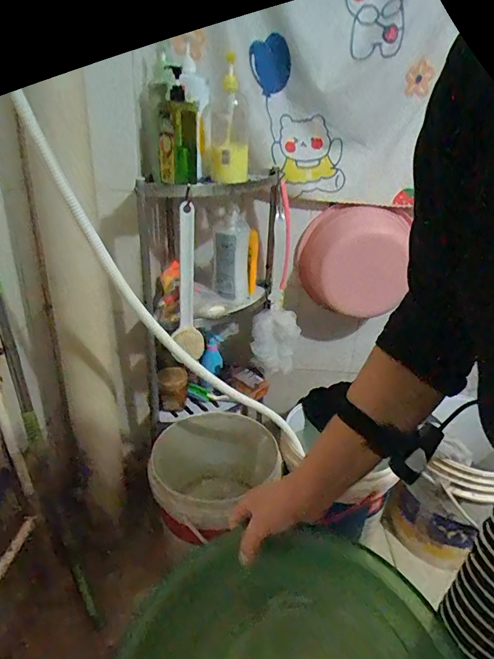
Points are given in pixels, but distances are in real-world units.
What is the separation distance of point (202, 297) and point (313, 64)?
2.148 feet

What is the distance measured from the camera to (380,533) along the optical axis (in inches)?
45.07

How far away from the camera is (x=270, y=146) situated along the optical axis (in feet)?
3.563

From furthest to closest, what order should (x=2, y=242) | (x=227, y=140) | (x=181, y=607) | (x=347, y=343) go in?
(x=347, y=343) > (x=227, y=140) > (x=2, y=242) > (x=181, y=607)

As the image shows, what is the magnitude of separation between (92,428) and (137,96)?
0.799 m

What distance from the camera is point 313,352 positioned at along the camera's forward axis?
1.391m

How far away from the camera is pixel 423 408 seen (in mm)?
452

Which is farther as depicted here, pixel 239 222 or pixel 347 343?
pixel 347 343

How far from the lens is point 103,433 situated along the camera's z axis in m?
1.154

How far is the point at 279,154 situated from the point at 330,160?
14.6 centimetres

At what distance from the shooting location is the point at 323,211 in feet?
3.885

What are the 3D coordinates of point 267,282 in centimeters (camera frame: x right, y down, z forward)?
(5.8, -13.2, 119.4)

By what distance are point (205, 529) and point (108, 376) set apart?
464 mm

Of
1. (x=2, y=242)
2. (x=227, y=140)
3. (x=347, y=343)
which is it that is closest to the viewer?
(x=2, y=242)

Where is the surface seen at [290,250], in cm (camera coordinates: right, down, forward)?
(12.2, -22.0, 119.3)

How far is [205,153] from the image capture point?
95.7 centimetres

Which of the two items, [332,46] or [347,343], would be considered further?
[347,343]

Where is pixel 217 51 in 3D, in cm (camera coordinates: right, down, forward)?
(-6.6, -63.0, 96.6)

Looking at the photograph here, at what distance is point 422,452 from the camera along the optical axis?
1.541ft

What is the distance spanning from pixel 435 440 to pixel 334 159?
2.918 feet

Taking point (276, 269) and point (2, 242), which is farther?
point (276, 269)

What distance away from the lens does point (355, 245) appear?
1191 millimetres

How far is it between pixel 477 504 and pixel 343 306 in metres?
0.598
